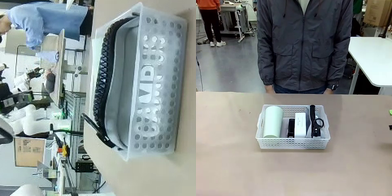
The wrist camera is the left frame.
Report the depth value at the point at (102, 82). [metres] Relative to the camera, the point at (102, 82) sits at a depth of 0.417 metres.
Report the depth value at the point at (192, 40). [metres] Relative to the camera, the point at (192, 40) sits at a depth of 0.402 metres.
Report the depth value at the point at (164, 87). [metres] Relative to the camera, the point at (164, 87) sits at a depth of 0.394 metres.
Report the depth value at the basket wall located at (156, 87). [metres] Relative to the camera, the basket wall located at (156, 87) sits at a depth of 0.389 metres.
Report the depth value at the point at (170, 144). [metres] Relative to the camera, the point at (170, 144) sits at a depth of 0.409 metres.
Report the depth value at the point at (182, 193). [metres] Relative to the camera, the point at (182, 193) sits at a depth of 0.431 metres.
